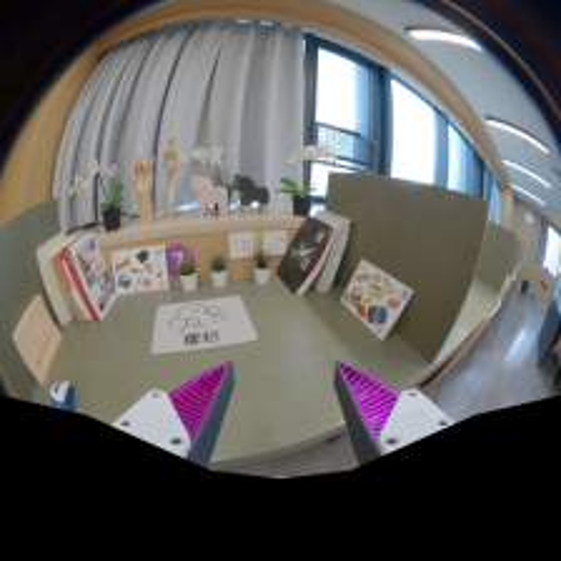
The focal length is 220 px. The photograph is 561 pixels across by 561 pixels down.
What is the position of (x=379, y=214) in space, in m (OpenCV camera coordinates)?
(0.267, -0.178, 0.535)

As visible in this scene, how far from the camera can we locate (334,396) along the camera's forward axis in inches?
14.16

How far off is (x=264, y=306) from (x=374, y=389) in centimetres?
52.8

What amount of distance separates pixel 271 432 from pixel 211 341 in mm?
259

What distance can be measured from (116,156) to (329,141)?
1257 mm

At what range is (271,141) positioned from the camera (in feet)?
3.031

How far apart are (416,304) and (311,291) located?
13.89 inches

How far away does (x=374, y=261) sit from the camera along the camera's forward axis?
1.918 ft

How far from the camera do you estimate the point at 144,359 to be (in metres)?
0.398

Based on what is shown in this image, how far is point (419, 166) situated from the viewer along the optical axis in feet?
4.943

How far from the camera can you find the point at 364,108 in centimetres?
116.5

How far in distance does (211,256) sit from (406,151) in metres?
1.790

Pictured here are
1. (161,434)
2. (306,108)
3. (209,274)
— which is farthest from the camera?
(306,108)

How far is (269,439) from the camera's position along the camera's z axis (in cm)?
28.0

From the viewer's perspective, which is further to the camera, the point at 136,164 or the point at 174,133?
the point at 174,133

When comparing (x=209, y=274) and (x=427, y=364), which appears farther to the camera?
(x=209, y=274)

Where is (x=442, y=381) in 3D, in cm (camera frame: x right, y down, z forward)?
(98.9, 62.8, 94.6)

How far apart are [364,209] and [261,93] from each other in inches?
33.09

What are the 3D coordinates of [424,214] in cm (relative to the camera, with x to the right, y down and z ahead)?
(32.1, -14.7, 39.7)

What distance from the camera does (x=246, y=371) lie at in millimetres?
411

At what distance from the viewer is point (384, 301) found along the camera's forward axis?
0.529 metres

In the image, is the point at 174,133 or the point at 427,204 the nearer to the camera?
the point at 427,204

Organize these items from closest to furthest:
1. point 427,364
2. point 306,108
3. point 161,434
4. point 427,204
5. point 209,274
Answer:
point 161,434
point 427,204
point 427,364
point 209,274
point 306,108
